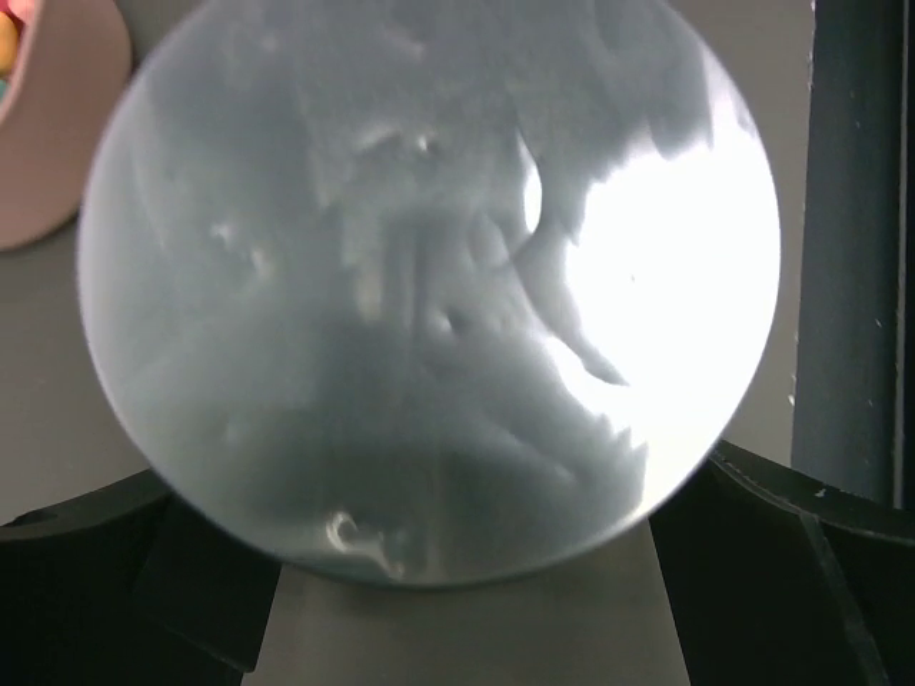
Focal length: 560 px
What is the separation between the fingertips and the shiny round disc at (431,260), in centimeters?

The gap is 8.9 centimeters.

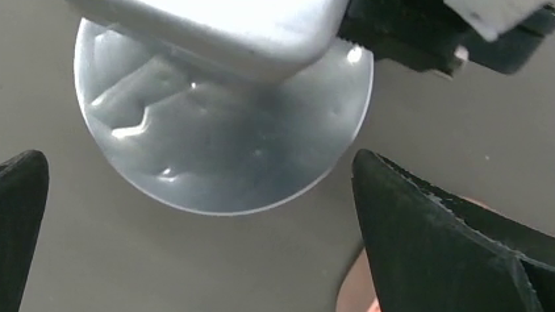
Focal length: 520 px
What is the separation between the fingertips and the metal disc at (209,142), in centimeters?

The gap is 0.8 centimeters.

